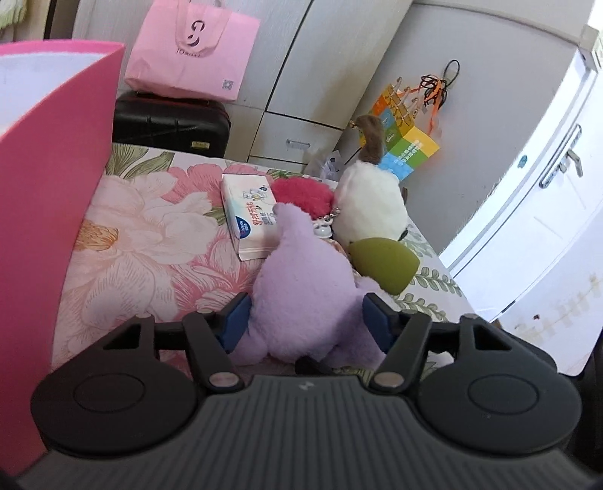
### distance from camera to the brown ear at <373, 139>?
24.0 centimetres

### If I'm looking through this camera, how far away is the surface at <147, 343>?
7.1 centimetres

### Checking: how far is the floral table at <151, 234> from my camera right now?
18.3 centimetres

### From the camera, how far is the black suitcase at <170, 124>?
60.1 centimetres

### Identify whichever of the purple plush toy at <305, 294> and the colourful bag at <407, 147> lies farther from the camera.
The colourful bag

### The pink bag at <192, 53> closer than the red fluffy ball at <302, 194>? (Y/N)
N

